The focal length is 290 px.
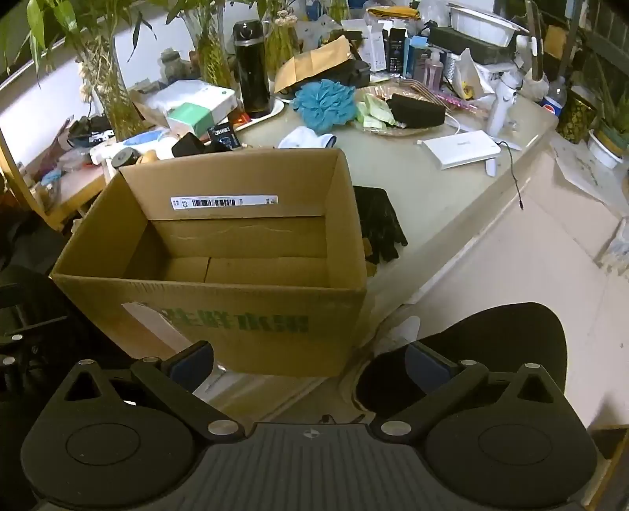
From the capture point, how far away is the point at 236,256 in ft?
1.226

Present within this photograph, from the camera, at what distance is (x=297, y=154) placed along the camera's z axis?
0.848ft

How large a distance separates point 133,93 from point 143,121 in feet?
0.313

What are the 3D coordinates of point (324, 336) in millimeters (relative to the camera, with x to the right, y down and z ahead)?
(10, 45, 206)

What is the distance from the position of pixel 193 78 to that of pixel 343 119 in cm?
60.8

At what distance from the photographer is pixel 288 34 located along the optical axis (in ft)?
1.967

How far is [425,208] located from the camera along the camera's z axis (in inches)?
17.06

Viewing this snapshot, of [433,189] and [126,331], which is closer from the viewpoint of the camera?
[126,331]

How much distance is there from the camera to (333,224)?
268 millimetres

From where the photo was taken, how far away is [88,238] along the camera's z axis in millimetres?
226

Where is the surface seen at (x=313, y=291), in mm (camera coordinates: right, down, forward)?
(1, 11, 166)

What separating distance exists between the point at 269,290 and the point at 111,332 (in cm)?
18.4

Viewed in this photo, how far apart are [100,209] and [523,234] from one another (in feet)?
4.140

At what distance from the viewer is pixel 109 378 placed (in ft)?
0.252

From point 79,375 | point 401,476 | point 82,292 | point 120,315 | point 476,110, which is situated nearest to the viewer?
point 401,476

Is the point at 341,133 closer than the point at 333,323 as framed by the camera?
No

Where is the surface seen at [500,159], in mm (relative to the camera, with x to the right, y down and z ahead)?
(405, -241, 501)

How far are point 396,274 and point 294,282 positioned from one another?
0.139 m

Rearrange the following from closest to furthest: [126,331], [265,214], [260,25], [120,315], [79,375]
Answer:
[79,375]
[120,315]
[126,331]
[265,214]
[260,25]

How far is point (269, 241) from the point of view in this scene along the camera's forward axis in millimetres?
348

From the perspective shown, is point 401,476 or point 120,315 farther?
point 120,315

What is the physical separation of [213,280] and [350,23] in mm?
800

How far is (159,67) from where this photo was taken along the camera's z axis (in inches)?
31.04
